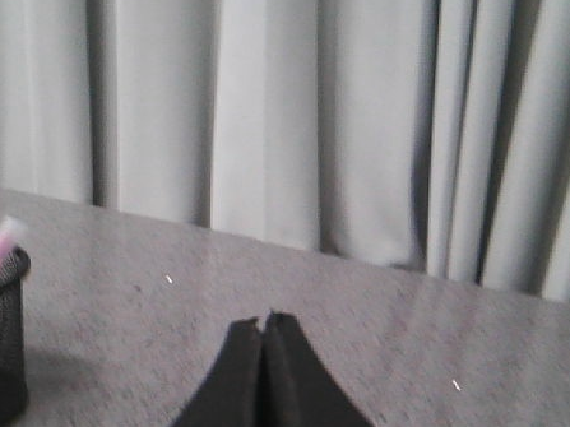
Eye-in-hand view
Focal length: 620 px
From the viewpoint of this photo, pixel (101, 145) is 755 mm away.
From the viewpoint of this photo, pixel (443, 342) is 516 mm away.
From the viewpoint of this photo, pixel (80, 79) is 718 mm away.
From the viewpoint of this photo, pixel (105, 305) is 519 mm away.
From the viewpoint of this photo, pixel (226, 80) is 666 mm away.
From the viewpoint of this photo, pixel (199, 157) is 719 mm away.
